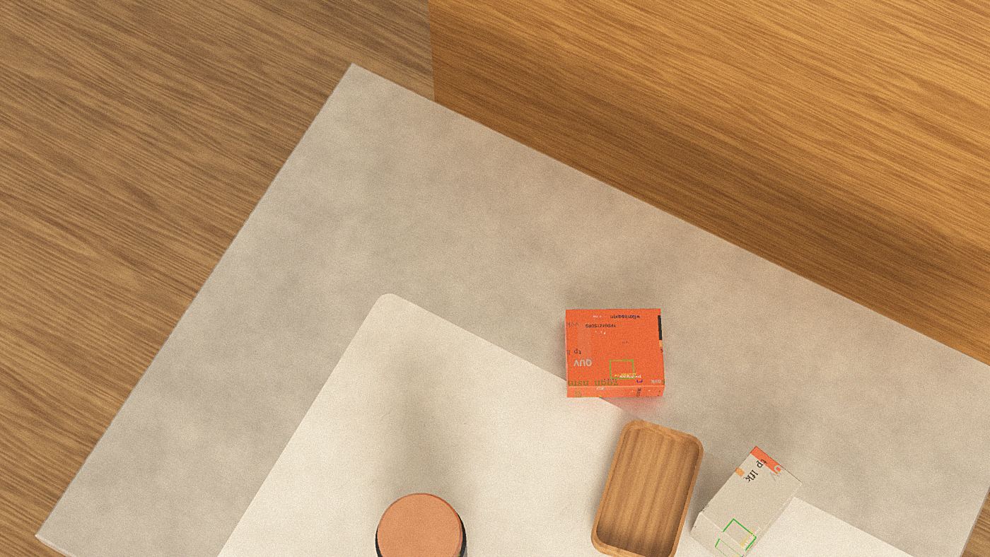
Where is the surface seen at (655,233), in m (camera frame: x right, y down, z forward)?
(0.151, -0.042, 1.492)

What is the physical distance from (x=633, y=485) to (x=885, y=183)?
43.1cm

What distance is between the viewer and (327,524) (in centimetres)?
137.9

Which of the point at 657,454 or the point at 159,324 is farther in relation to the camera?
the point at 159,324

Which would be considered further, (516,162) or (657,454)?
(516,162)

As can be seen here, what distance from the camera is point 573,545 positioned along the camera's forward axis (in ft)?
4.50

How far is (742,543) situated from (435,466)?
10.98 inches

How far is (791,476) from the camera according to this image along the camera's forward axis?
4.331 feet

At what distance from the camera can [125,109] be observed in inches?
99.23

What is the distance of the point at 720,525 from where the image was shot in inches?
51.31

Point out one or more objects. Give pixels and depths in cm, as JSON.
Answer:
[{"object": "tray", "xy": [647, 492], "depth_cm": 138.7}]

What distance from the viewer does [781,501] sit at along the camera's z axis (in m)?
1.31

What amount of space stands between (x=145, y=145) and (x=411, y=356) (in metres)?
1.19

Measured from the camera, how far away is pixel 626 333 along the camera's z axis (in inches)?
55.92

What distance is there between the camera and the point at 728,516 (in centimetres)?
130.6

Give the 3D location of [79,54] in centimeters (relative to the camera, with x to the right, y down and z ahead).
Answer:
(-66.8, -36.0, 256.1)

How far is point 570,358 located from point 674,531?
0.18 m

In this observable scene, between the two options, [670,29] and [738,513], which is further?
[670,29]
